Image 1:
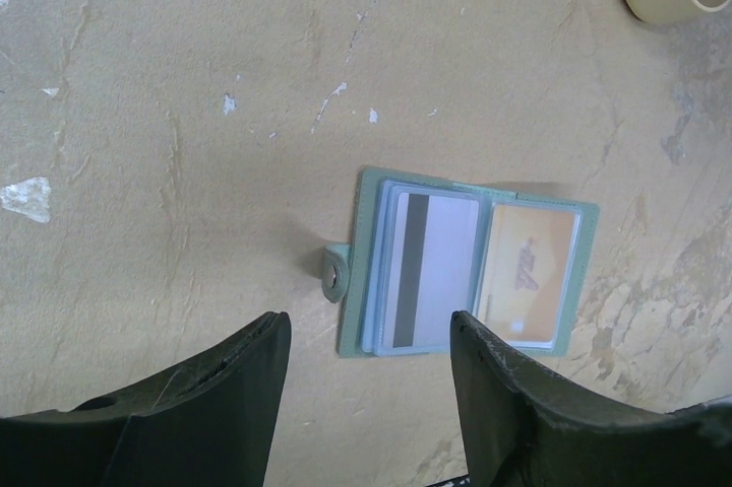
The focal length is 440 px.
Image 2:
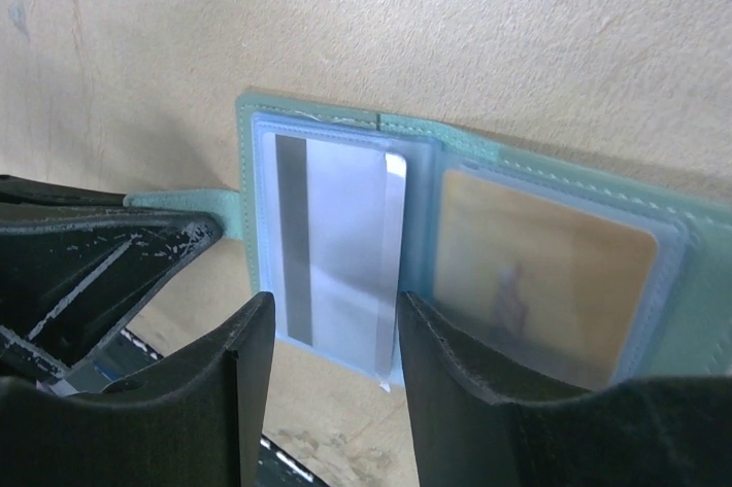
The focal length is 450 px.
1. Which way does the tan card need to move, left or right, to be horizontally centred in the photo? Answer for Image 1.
left
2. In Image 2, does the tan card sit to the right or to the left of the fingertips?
right
